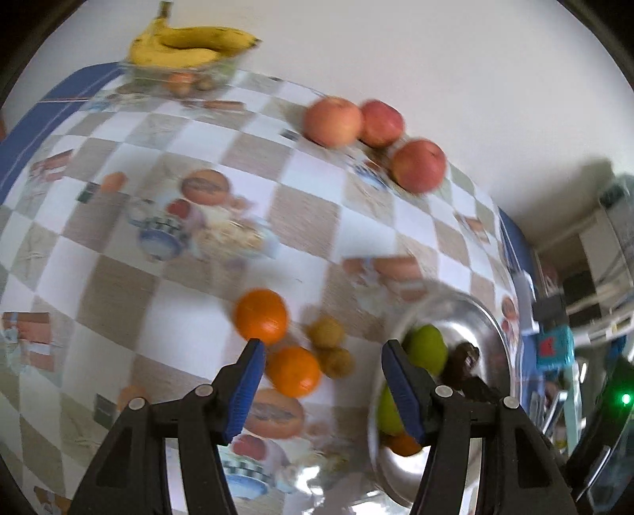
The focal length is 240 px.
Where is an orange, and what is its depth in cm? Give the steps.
Location: (260, 315)
Edges: (235, 309), (287, 322)
Apparent size = √((287 − 235)² + (322 − 309)²) = 54 px
Real size ≈ 3.6 cm
Distance = focal length × real size ÷ apparent size = 240 × 3.6 ÷ 54 = 16.0 cm
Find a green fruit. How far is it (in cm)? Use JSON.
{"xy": [428, 353], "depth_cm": 19.1}
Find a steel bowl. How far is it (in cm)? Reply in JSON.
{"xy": [456, 313], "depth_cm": 24.1}
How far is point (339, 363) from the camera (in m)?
0.171
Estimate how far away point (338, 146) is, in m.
0.267
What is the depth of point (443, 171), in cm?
26.9
